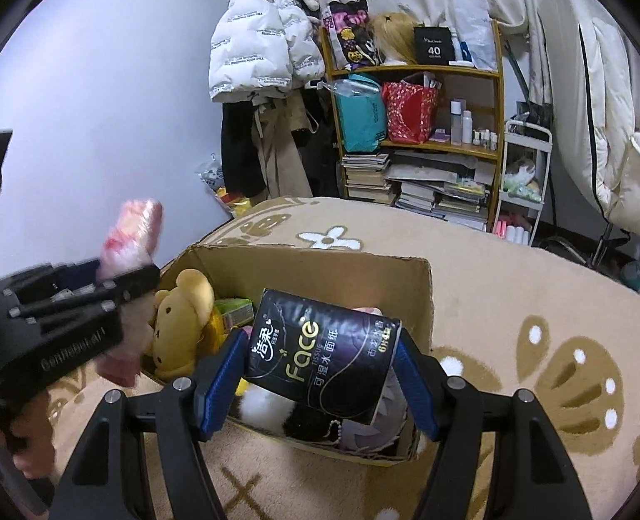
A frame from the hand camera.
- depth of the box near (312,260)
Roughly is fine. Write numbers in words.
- Two hundred nineteen millimetres
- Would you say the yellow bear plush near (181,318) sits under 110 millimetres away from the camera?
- Nope
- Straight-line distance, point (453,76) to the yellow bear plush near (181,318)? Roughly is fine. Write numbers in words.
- One thousand two hundred forty-one millimetres
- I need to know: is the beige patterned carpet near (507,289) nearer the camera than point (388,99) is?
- Yep
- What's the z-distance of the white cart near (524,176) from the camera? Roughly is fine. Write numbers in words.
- Seven hundred nine millimetres
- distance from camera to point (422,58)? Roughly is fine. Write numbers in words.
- Six hundred seventy-two millimetres
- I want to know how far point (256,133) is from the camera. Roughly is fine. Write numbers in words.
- Nine hundred seventy-nine millimetres
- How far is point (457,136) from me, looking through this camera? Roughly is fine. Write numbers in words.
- Eight hundred forty-four millimetres
